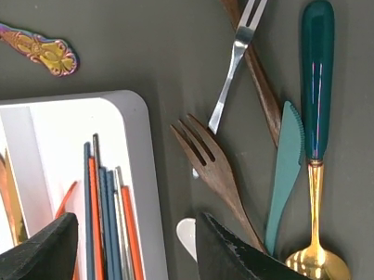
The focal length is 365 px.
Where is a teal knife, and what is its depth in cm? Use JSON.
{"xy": [284, 176], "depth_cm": 21.7}
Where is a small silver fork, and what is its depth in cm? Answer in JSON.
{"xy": [242, 46], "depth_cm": 20.1}
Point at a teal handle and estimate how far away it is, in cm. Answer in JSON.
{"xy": [317, 111], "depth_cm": 19.6}
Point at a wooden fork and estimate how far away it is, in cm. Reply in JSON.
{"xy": [214, 173], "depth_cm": 23.3}
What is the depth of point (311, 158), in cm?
20.6
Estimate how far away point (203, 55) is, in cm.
22.0
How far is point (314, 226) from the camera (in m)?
0.219
